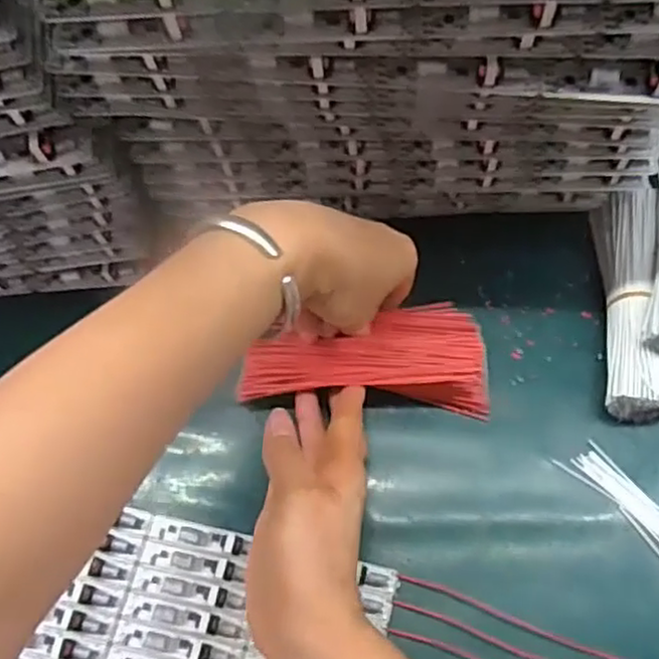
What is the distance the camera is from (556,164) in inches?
16.28

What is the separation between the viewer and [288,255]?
316mm

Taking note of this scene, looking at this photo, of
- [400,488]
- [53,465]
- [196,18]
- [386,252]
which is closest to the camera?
[53,465]

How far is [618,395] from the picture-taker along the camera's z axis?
0.41 m

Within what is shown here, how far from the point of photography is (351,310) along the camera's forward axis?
14.60 inches

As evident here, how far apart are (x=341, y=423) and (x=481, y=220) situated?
0.18 metres

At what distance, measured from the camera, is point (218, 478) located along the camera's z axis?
17.69 inches

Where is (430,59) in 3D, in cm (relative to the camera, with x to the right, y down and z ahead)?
(4.5, -11.8, 31.7)

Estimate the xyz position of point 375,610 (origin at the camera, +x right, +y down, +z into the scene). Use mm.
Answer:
(27, 160, 400)

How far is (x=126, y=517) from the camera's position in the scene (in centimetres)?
43.4

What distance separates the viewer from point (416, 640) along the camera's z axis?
395 mm

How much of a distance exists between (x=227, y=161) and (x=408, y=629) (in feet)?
0.94

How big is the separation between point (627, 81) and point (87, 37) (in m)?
0.23

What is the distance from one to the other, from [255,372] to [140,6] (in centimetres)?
21.0

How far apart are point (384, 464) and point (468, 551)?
72 millimetres

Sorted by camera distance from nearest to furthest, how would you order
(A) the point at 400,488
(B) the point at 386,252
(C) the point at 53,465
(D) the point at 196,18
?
1. (C) the point at 53,465
2. (D) the point at 196,18
3. (B) the point at 386,252
4. (A) the point at 400,488

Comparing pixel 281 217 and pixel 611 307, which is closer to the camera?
pixel 281 217

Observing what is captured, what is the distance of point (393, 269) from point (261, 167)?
0.354ft

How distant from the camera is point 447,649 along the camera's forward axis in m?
0.39

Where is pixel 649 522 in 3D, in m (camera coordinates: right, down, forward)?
(0.188, 0.114, 0.404)

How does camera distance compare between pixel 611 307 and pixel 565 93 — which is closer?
pixel 565 93

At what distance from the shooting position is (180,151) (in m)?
0.42

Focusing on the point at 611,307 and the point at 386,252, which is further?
the point at 611,307
